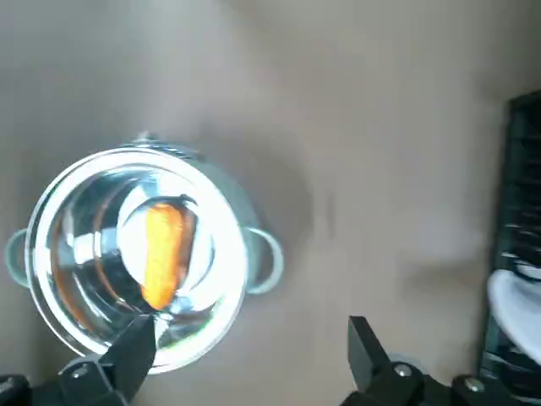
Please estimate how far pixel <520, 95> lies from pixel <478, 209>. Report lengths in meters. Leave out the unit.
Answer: 0.159
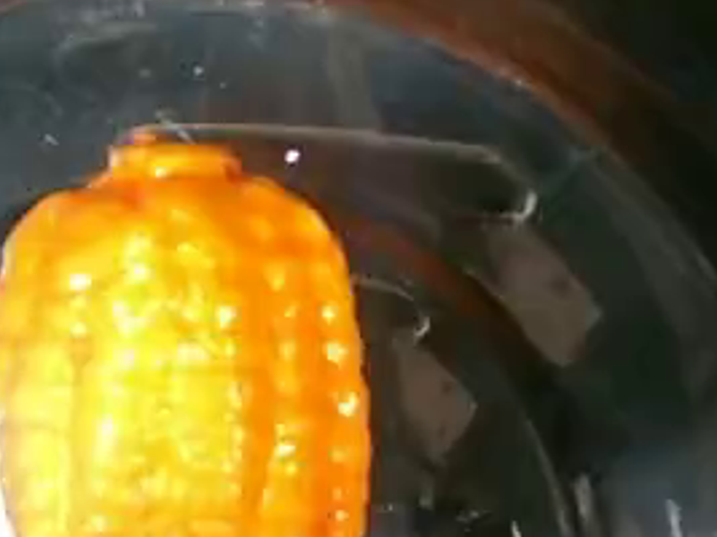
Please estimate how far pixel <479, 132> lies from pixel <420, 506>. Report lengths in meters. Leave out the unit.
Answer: 0.061
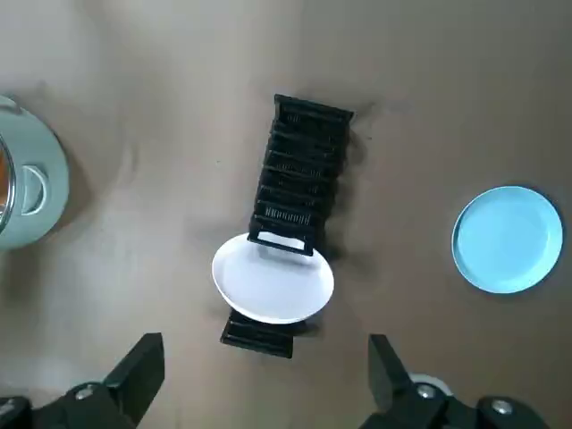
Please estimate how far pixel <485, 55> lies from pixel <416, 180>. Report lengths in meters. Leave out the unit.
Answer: 0.228
